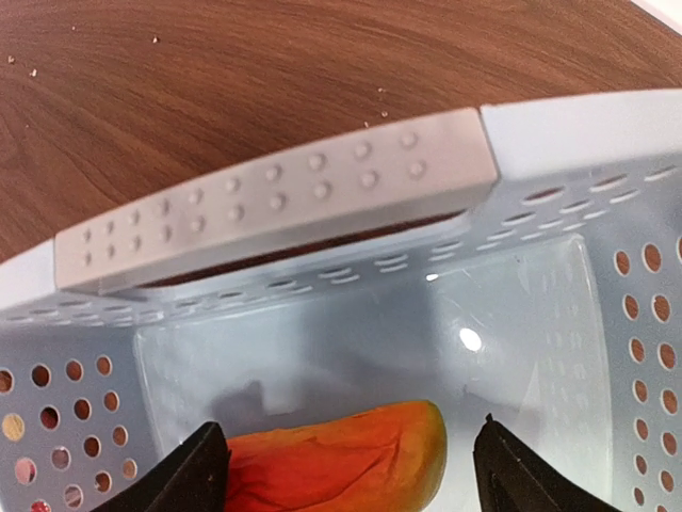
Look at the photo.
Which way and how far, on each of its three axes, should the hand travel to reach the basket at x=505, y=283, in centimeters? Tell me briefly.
Estimate: 5.4 cm right, 3.0 cm up and 4.2 cm forward.
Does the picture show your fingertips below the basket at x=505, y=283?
Yes.
